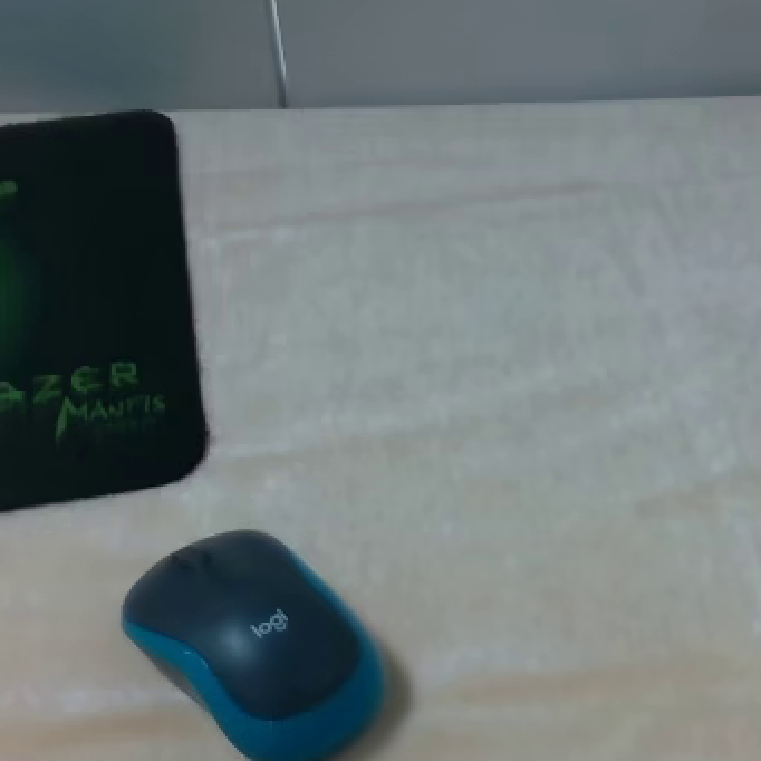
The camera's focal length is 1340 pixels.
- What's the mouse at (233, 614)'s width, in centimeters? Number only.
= 5.2
